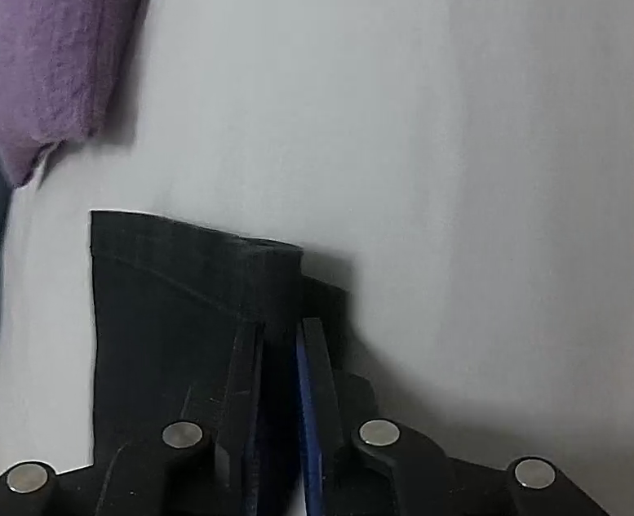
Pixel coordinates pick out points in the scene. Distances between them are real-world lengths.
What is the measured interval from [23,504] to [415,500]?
0.056 meters

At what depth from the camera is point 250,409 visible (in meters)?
0.091

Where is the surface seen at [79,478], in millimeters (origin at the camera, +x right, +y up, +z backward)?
(-38, -37, -70)

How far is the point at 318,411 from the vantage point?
0.088 meters

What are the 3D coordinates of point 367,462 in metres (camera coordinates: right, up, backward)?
(0.009, -0.034, -0.078)

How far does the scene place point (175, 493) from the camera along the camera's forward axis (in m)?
0.070

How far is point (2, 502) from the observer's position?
2.21 inches

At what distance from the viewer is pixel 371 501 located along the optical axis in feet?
0.235

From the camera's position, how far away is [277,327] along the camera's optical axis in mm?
122

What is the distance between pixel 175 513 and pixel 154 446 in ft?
0.041

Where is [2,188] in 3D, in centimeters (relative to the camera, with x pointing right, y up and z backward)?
(-56.7, 11.6, -77.9)

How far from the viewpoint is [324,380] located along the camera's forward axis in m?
0.097

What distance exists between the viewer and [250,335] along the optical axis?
118 mm

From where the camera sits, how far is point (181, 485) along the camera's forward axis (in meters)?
0.072

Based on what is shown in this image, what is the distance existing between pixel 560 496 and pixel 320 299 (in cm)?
8.3
